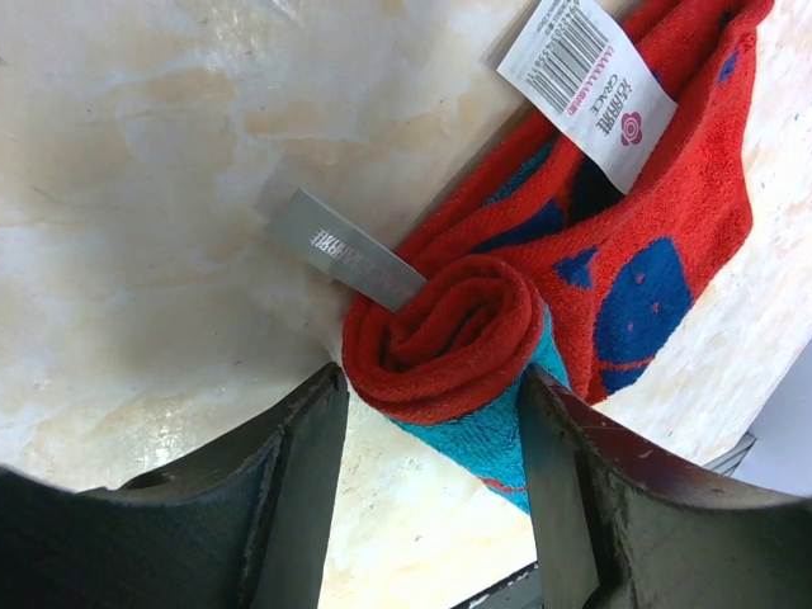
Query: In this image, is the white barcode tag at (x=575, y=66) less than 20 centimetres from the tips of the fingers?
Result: Yes
